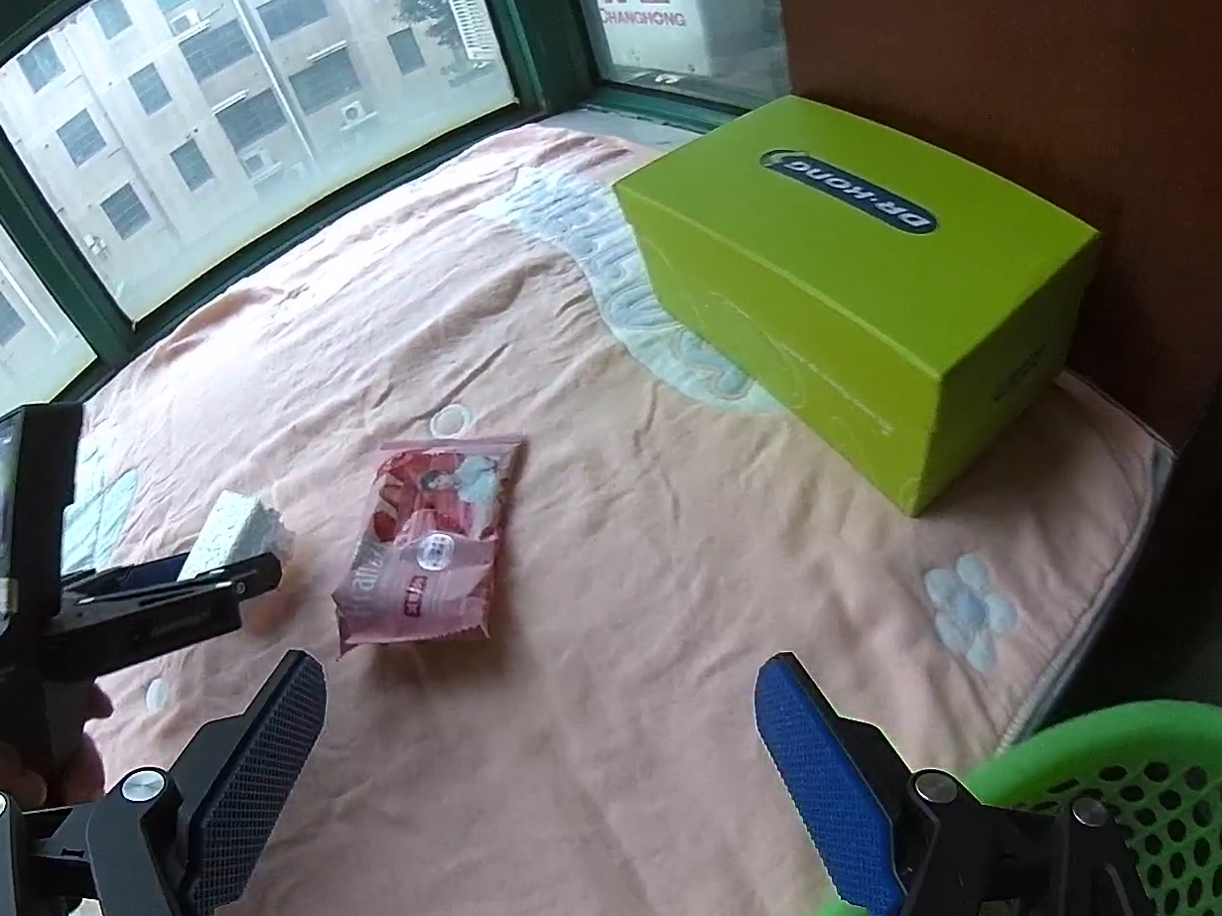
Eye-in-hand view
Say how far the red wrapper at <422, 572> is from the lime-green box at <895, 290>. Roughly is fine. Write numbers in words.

Two hundred seventeen millimetres.

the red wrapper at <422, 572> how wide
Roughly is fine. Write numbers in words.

Sixty-three millimetres.

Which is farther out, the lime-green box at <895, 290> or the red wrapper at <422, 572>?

The red wrapper.

